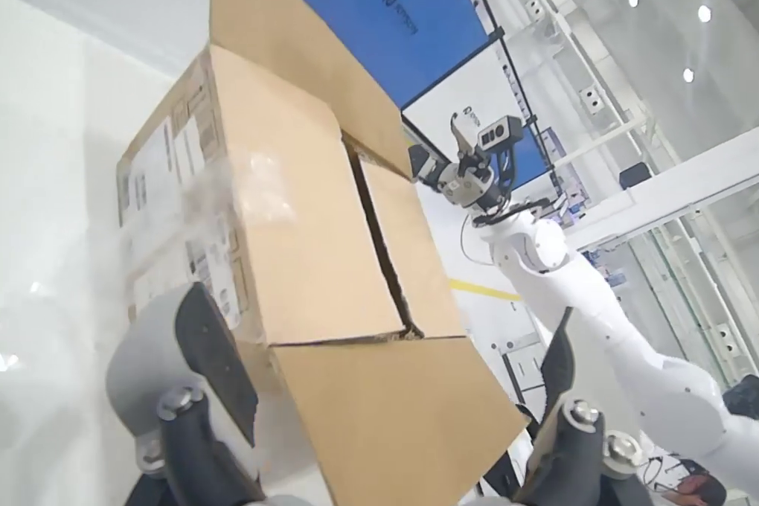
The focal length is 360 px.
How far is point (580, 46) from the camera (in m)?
5.525
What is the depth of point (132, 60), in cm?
38.1
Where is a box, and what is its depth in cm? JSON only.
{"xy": [263, 183], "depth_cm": 23.7}
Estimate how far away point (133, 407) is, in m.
0.074
